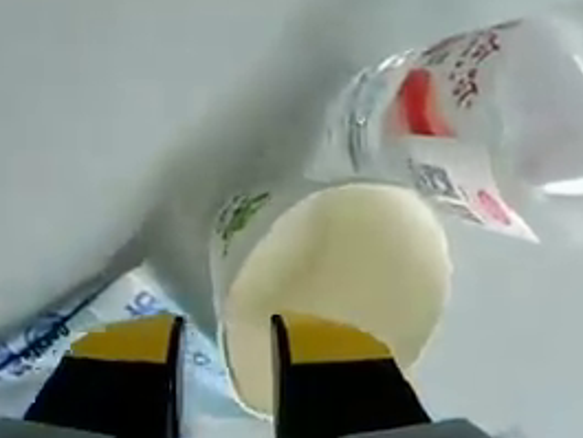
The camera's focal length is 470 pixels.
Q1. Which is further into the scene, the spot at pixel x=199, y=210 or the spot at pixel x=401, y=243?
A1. the spot at pixel x=199, y=210

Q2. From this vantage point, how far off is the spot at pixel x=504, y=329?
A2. ~26.4 cm

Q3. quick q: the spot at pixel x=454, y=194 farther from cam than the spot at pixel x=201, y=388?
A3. no

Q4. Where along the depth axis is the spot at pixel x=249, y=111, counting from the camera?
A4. ~19.0 cm

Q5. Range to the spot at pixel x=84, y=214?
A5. ~17.6 cm

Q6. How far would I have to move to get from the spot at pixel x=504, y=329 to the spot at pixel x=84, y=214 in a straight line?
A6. ~24.4 cm

